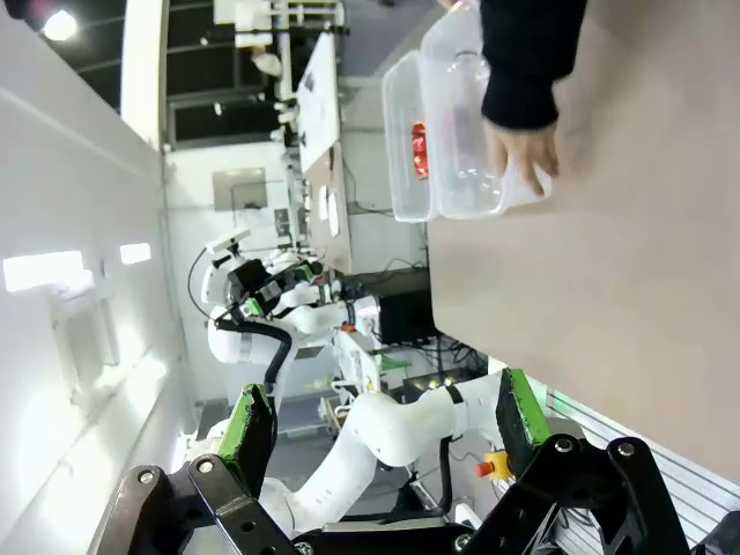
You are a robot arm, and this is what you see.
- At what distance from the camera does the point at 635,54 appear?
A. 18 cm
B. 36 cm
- B
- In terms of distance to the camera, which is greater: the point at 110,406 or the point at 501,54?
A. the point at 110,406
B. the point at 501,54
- A
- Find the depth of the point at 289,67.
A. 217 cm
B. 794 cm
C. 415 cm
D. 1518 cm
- C
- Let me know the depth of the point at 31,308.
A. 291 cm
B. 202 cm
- B
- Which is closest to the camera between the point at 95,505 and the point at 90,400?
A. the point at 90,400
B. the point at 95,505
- B
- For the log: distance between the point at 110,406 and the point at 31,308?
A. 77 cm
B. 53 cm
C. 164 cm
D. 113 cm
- D
